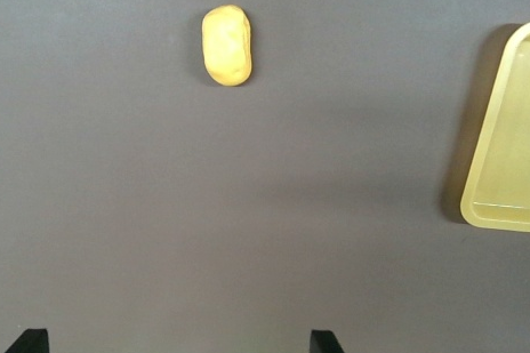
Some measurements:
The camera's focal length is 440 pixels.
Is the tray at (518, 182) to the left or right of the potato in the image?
right
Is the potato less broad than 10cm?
Yes.
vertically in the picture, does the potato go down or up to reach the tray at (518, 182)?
down
